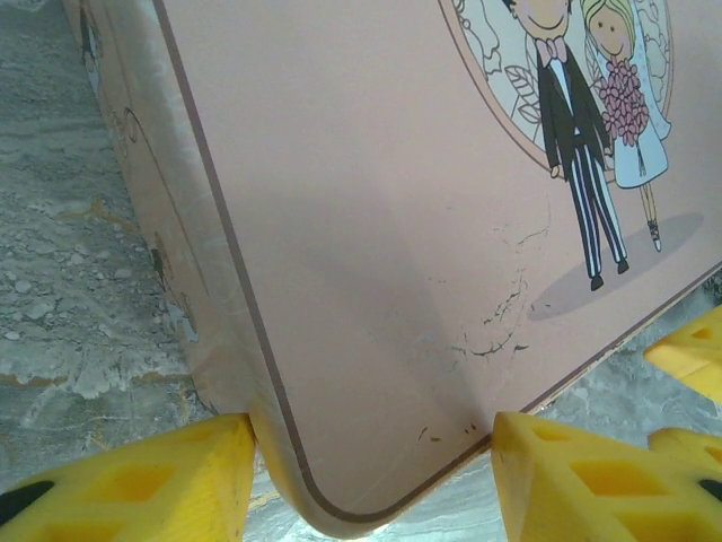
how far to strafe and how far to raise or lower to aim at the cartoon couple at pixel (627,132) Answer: right: 8 centimeters / up: 5 centimeters
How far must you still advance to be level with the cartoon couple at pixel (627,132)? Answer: around 7 centimeters
